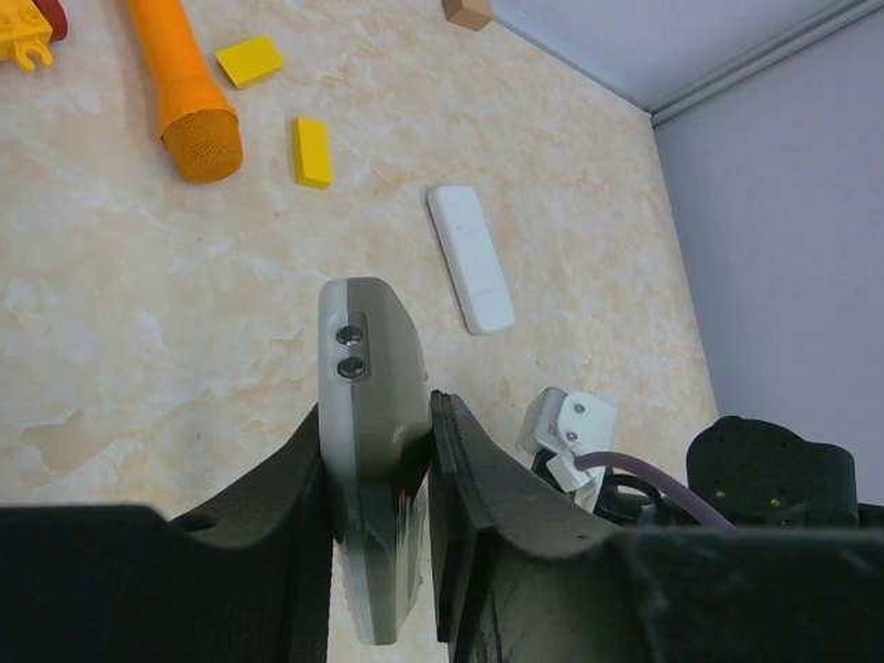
(1) How long is the white slim remote-like slab at (x=453, y=200) in reality? Reply in plain English.
Solution: At full length, the white slim remote-like slab at (x=453, y=200) measures close to 13.2 cm.
(2) Could you figure out which of the yellow block at (x=250, y=61) and the white slim remote-like slab at (x=453, y=200) is farther away? Reply in plain English.
Solution: Of the two, the yellow block at (x=250, y=61) and the white slim remote-like slab at (x=453, y=200), the farther is the white slim remote-like slab.
